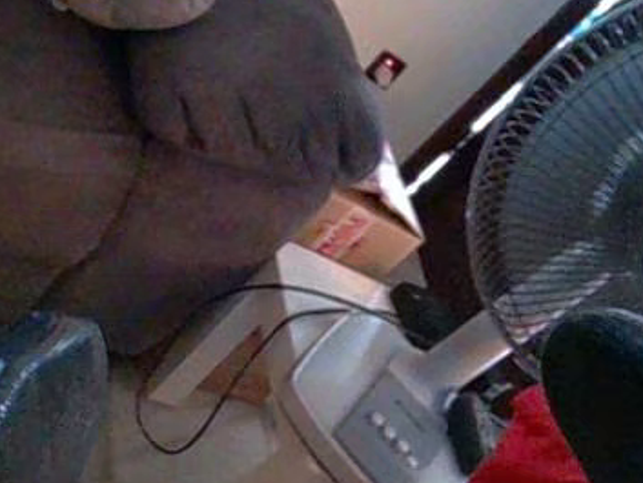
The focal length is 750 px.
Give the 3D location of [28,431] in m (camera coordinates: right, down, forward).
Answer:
(-0.029, 0.019, 0.071)

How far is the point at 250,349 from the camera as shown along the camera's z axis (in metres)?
1.07

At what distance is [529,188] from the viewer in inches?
23.34

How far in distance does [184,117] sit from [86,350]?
0.65 meters

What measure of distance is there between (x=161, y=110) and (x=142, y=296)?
277mm

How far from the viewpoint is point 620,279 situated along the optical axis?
1.815 feet

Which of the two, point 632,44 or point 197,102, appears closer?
point 632,44

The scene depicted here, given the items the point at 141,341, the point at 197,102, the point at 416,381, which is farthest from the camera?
the point at 141,341

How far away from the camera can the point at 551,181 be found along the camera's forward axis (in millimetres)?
586

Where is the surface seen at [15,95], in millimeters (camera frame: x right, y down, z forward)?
(-287, -136, 680)

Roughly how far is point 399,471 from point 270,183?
13.36 inches

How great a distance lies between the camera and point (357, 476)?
704 mm

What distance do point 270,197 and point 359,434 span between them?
285 mm

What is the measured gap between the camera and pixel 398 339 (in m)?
0.88

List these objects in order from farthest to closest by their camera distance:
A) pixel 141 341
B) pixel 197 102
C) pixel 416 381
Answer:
pixel 141 341
pixel 416 381
pixel 197 102

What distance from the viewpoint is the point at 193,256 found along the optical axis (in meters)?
0.88

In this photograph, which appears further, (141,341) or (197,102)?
(141,341)

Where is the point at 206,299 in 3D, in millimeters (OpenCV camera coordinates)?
(-151, 76, 947)

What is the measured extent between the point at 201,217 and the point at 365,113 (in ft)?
0.71

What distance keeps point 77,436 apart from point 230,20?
71.1 centimetres

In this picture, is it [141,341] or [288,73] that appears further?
[141,341]

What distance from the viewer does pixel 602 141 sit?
580mm

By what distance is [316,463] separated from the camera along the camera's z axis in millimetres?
727
